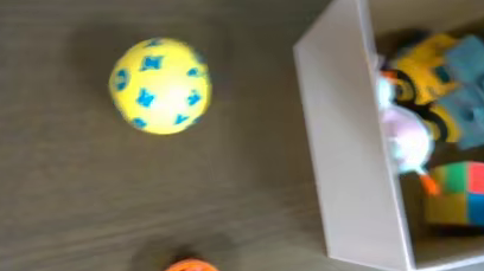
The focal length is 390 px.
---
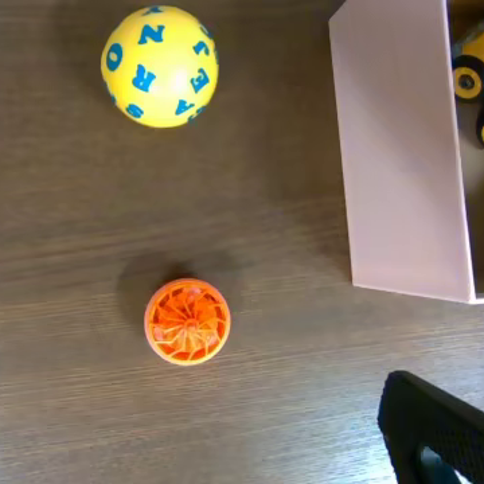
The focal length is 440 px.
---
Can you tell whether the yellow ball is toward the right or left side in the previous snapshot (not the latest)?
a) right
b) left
b)
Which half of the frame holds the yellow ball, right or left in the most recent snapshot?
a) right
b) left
b)
